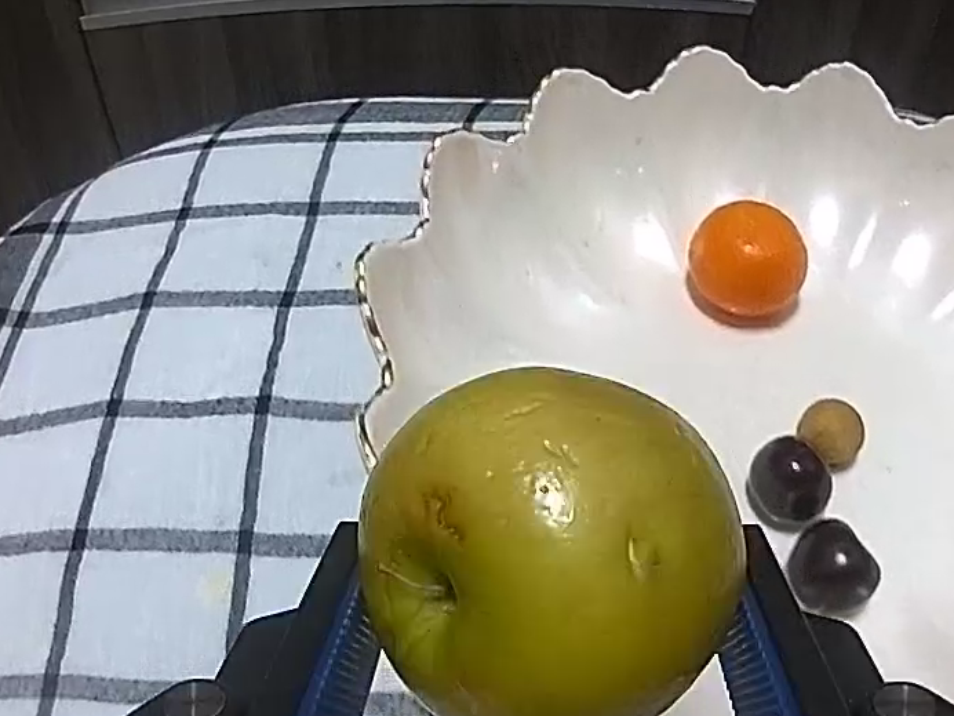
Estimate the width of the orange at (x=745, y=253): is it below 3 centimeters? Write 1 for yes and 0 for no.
0
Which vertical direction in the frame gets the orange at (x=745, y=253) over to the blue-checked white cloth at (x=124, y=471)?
down
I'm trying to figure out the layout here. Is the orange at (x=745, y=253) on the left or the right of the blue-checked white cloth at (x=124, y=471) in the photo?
right
